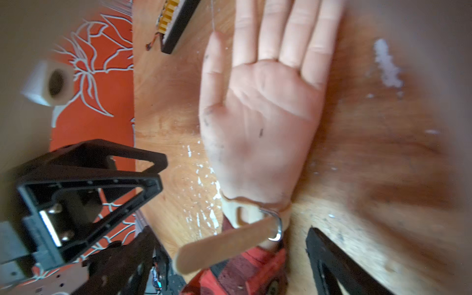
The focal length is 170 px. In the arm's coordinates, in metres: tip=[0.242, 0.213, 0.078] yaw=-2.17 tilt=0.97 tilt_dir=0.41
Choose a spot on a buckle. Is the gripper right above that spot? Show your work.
Buckle: pixel (276, 227)
Going straight down, the gripper lands at: (231, 238)
Offset right in the image ≈ 0.006 m
Offset up in the image ≈ -0.002 m
Image right, in the arm's axes = (cos(yaw), sin(yaw)) = (cos(-2.17), sin(-2.17)) = (-0.564, -0.826)
Image up, in the arm's axes = (-sin(yaw), cos(yaw)) = (0.826, -0.564)
Move = offset right × image right + offset up × image up = 0.006 × (-0.564, -0.826) + (-0.002) × (0.826, -0.564) = (-0.005, -0.004) m
New position = tip + move = (0.242, 0.213) + (-0.005, -0.004) = (0.237, 0.209) m
Distance to move = √((-0.005)² + (-0.004)²) = 0.006 m
Lined up (within 0.02 m)? 0.006 < 0.02, so yes
